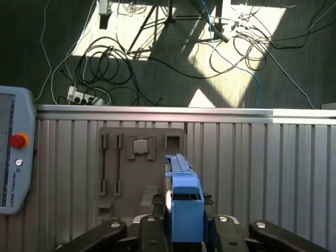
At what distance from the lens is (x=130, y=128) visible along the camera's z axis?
0.505m

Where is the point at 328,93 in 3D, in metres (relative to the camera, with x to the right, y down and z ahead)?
(1.055, -0.229, 1.348)

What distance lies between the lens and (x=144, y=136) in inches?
19.66

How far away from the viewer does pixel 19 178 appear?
473mm

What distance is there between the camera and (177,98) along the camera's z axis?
4.406ft

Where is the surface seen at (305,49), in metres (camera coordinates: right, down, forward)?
(0.905, -0.521, 1.345)

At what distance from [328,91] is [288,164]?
1173 mm

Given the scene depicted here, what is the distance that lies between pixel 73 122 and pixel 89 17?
3.745ft

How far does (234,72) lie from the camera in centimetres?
134.7

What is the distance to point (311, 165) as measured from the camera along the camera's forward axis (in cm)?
51.2

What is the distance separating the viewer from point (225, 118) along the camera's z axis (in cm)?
51.3

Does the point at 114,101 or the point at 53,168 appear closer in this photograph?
the point at 53,168

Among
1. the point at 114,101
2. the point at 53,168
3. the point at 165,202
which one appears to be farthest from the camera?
the point at 114,101

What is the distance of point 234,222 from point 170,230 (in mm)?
41

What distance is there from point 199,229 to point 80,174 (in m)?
0.454

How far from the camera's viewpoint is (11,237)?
508mm

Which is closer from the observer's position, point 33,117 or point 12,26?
point 33,117
